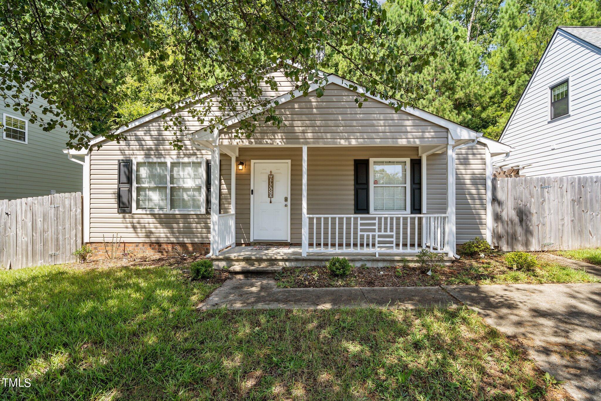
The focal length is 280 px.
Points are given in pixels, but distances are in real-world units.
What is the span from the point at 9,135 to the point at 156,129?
679 centimetres

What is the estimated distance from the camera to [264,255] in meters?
5.75

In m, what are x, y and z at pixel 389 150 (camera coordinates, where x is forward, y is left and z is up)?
(6.99, -2.26, 1.26)

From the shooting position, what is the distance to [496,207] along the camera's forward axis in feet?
22.8

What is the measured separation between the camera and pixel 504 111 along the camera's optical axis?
47.3ft

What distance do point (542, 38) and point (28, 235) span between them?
2173cm

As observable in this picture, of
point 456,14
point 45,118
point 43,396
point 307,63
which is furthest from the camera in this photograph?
point 456,14

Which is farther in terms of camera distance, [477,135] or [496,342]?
[477,135]

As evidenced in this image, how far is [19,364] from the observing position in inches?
97.9

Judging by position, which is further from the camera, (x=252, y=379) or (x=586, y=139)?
(x=586, y=139)

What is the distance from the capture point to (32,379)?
2.29 meters

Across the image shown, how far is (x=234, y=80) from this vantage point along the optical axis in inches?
184

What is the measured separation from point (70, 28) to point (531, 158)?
13.6m

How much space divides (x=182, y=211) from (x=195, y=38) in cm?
455

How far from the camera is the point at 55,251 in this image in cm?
639

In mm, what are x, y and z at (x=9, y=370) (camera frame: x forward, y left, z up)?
(2396, 2534, -1481)

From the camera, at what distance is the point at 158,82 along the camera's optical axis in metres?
13.8

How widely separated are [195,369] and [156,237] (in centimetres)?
552

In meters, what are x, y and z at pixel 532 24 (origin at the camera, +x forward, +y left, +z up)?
(14.30, -12.06, 9.11)

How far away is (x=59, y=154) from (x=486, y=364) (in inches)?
588

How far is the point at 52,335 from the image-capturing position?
2883mm

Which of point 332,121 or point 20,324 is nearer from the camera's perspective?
point 20,324

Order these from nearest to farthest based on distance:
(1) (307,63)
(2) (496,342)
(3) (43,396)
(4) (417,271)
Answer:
(3) (43,396)
(2) (496,342)
(1) (307,63)
(4) (417,271)
